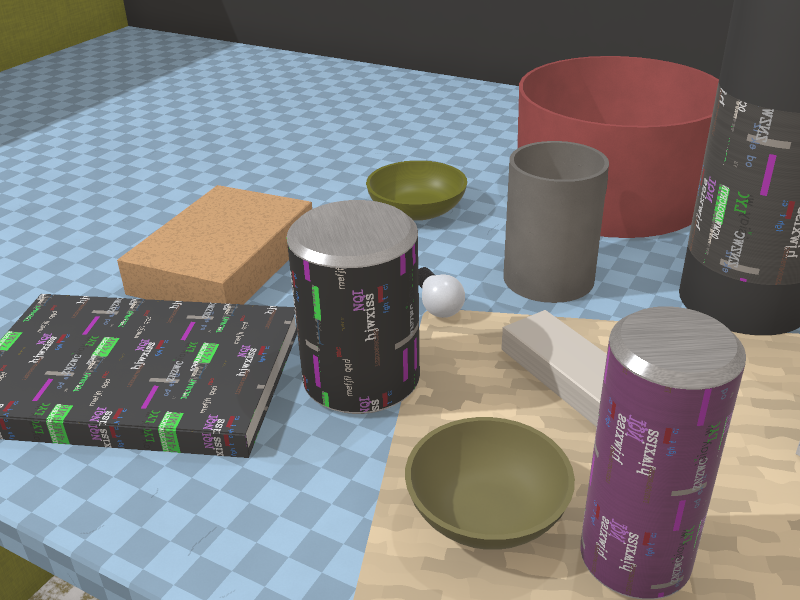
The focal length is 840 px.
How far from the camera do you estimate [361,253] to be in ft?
1.465

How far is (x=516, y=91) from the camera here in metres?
0.964

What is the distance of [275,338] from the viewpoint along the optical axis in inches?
21.33

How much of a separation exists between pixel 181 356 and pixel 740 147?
1.202 feet

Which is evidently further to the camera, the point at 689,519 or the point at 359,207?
the point at 359,207

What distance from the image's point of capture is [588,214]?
0.567 m

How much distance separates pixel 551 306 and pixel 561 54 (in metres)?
0.443

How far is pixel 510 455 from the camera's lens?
0.456m

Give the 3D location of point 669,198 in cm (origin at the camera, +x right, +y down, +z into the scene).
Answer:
(21.2, -8.0, 66.0)

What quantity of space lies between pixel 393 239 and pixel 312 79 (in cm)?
61.3

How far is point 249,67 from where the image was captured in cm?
106.0

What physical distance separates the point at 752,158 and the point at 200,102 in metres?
0.648

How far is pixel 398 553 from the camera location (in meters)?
0.418

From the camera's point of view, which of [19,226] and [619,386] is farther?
[19,226]

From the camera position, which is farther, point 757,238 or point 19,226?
point 19,226

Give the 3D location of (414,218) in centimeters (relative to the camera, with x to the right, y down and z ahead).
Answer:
(1.2, -6.7, 69.1)

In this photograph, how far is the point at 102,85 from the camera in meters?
1.016

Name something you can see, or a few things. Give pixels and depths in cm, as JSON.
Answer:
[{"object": "can", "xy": [658, 447], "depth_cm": 33.7}, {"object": "mug", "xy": [554, 220], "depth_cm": 56.4}]
